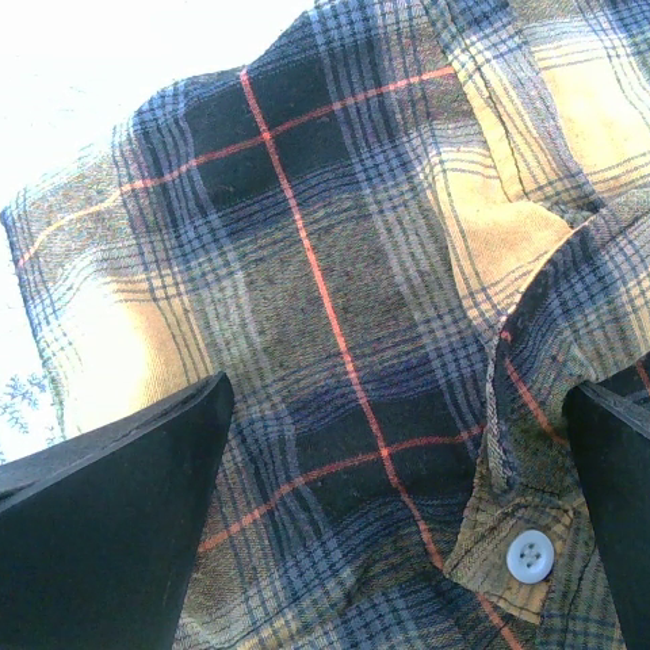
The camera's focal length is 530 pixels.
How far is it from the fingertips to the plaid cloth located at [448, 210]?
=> 5.2 centimetres.
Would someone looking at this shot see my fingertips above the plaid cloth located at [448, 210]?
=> No.
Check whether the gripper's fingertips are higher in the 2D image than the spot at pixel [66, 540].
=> Yes.
